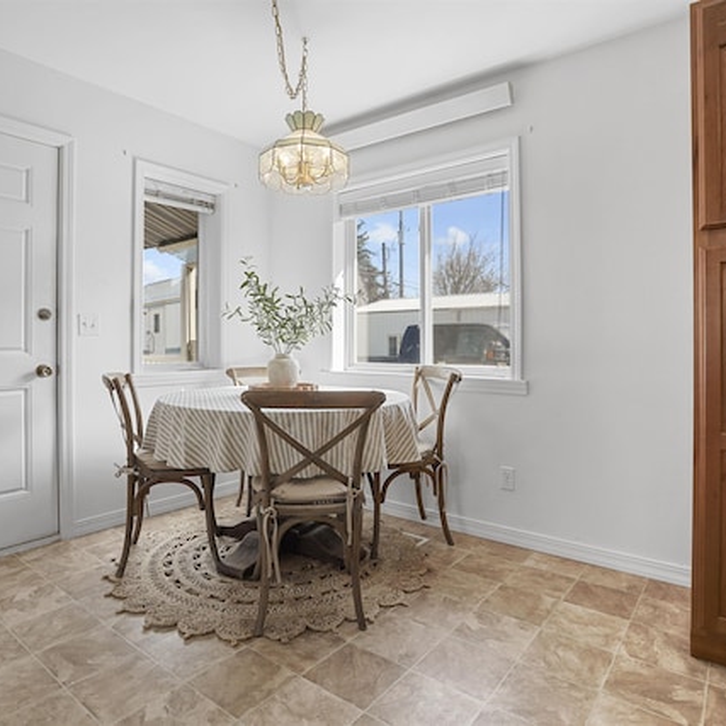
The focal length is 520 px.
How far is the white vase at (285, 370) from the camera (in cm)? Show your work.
Opposite edges: (283, 353), (283, 388)
Real size ≈ 17.3 cm
Size in the image = 388 − 353 = 35 px
Depth = focal length × real size ÷ size in the image = 520 × 17.3 ÷ 35 = 257.0 cm
